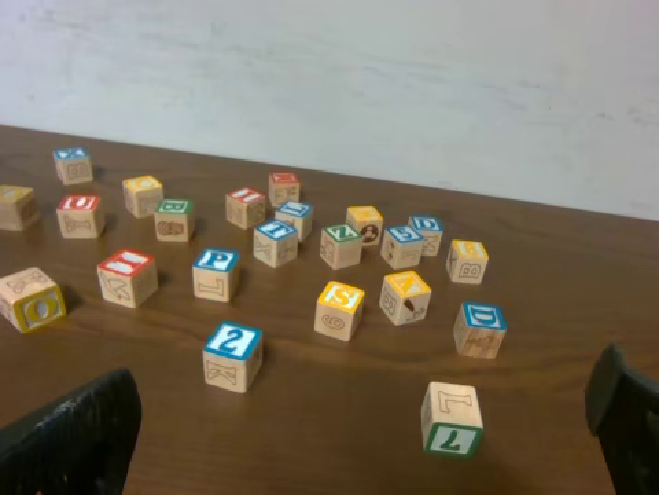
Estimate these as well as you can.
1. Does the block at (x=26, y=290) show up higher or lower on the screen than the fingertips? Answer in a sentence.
In the image, the block at (x=26, y=290) appears higher than the fingertips.
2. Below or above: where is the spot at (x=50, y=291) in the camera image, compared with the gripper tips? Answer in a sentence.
In the camera image, the spot at (x=50, y=291) is above the gripper tips.
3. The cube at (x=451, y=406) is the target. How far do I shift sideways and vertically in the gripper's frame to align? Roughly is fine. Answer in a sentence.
To center the cube at (x=451, y=406) on the tool axis, the gripper moves 0.05 m right and 0.13 m down.
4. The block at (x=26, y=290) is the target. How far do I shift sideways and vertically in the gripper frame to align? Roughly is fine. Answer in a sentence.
To line the gripper up with the block at (x=26, y=290) in its own frame, it should move 0.23 m left and 0.08 m down.
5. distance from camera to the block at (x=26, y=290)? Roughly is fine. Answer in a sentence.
The distance from the camera to the block at (x=26, y=290) is 0.30 m.
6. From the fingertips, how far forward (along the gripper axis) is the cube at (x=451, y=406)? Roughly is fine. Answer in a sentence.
The forward offset of the cube at (x=451, y=406) from the gripper's fingertips along the gripper's axis is 0.13 m.
